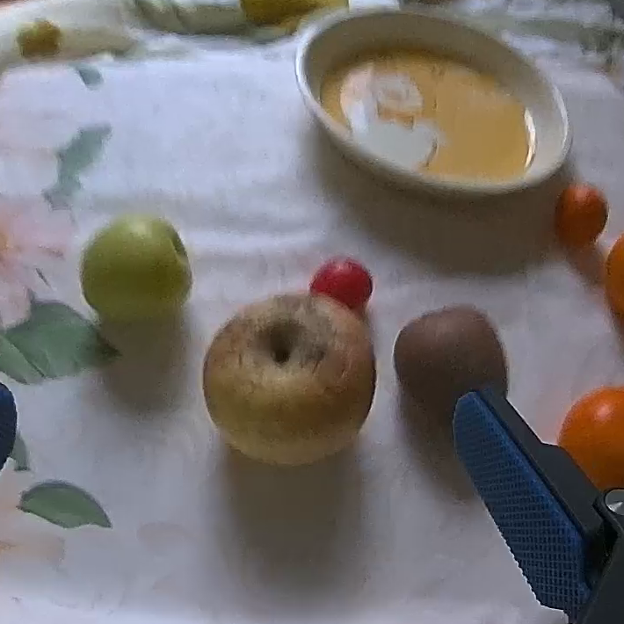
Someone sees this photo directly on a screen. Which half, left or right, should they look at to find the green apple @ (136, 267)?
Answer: Left.
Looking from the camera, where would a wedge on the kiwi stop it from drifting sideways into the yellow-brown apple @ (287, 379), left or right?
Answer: Left.
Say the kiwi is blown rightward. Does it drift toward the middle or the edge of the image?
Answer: The edge.
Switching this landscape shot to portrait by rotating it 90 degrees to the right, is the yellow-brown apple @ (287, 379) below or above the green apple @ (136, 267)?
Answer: Below.
